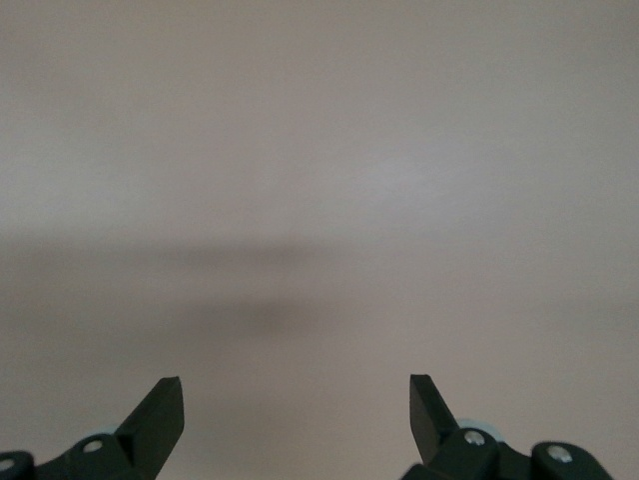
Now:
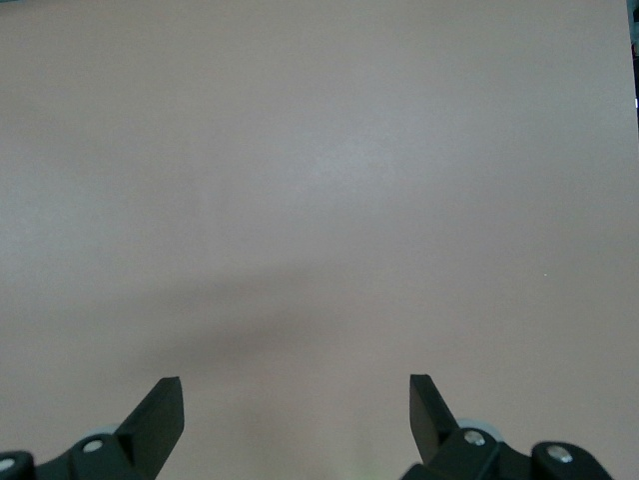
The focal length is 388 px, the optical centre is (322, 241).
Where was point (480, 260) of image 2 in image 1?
[617, 389]
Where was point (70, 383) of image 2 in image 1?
[48, 435]
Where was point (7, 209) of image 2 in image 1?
[15, 205]
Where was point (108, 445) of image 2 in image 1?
on the gripper
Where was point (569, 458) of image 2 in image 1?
on the gripper
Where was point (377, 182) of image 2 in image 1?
[494, 258]
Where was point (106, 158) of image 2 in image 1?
[145, 163]
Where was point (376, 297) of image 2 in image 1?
[461, 409]
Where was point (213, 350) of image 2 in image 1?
[233, 432]
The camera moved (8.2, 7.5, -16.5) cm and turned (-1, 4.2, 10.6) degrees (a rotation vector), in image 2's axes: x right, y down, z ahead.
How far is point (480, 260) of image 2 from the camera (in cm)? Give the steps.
Same point in image 1: (617, 389)
Lens distortion: small
Corrected for the turn = (617, 389) rotated by (1, -4.2, -10.6) degrees = (593, 323)
Shift in x = 593 - 480 = 113 px
Pixels from centre = 593 - 322 = 271 px
Depth = (focal length · move right - pixels from centre · move ahead) / shift = (388 · 8.2 - 271 · (-16.5)) / 113 = (3181.6 - (-4471.5)) / 113 = 7653.1 / 113 = 67.7 cm
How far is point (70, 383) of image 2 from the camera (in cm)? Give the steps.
Same point in image 1: (48, 435)
Lens distortion: small
Corrected for the turn = (48, 435) rotated by (1, -4.2, -10.6) degrees = (49, 488)
Shift in y = 488 - 383 = 105 px
Pixels from centre = 488 - 241 = 247 px
Depth = (focal length · move down - pixels from centre · move ahead) / shift = (388 · 7.5 - 247 · (-16.5)) / 105 = (2910 - (-4075.5)) / 105 = 6985.5 / 105 = 66.5 cm
